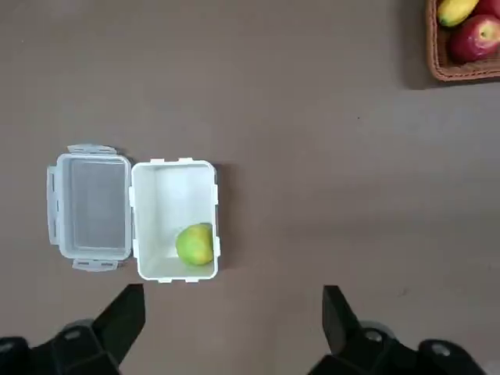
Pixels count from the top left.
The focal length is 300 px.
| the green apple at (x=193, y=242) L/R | left |
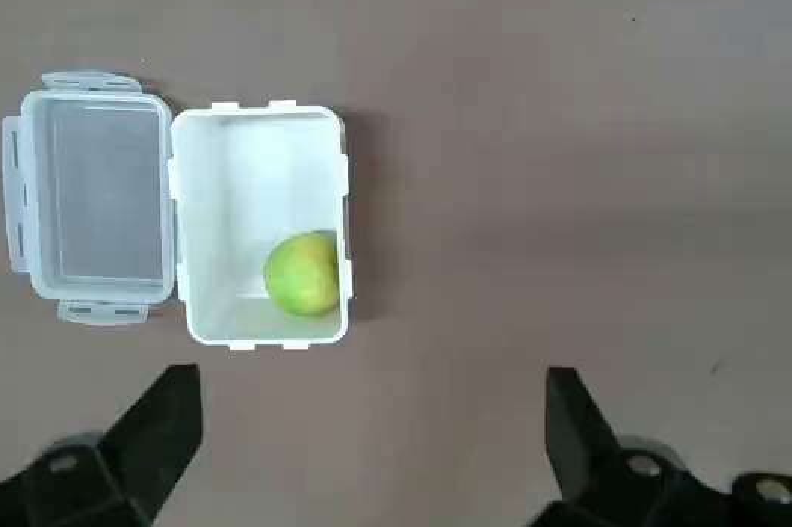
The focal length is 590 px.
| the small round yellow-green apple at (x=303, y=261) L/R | left |
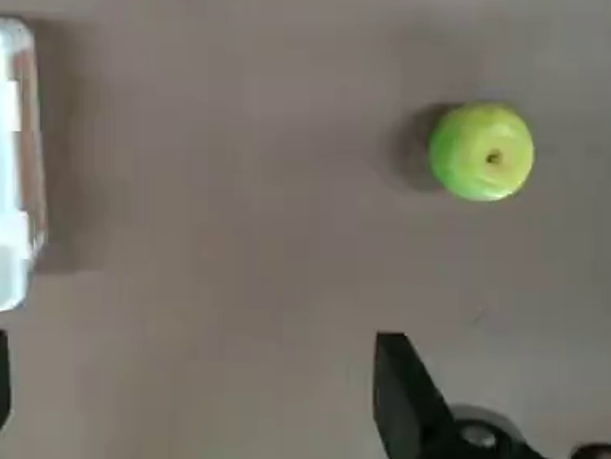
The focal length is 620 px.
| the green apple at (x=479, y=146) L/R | right |
